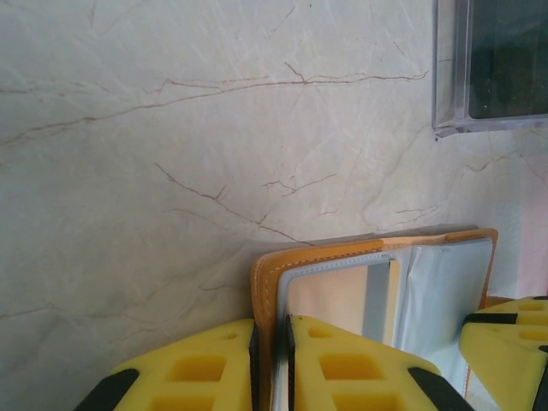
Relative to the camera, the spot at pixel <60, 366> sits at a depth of 6.5cm.
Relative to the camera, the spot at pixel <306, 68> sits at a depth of 8.9cm.
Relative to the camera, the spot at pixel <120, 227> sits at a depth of 6.7cm.
